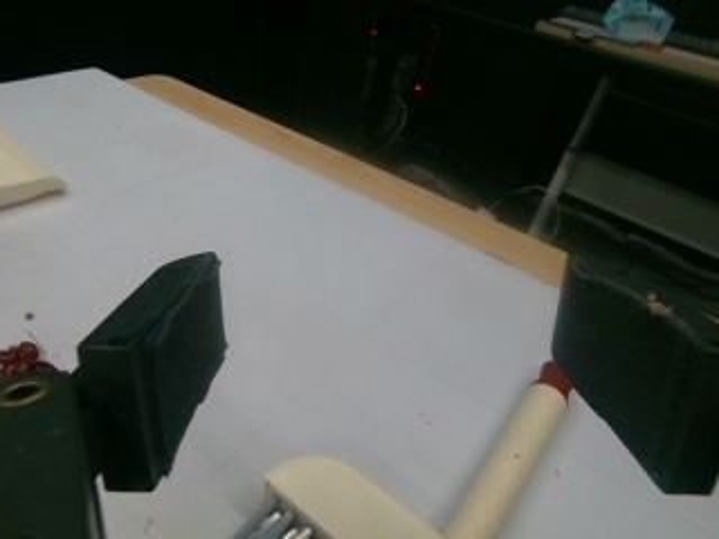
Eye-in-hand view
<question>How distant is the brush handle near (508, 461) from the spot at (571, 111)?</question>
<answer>Just about 1517 millimetres.</answer>
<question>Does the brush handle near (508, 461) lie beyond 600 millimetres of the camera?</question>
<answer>no</answer>
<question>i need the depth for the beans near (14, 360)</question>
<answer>The depth is 252 millimetres.</answer>
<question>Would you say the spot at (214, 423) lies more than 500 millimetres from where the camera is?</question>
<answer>no</answer>
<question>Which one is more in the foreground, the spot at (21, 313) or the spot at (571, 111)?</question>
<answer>The spot at (21, 313) sits closer.</answer>
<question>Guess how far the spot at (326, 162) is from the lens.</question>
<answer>536 millimetres from the camera.</answer>
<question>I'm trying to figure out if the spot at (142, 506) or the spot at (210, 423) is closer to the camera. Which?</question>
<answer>The spot at (142, 506), I think.</answer>
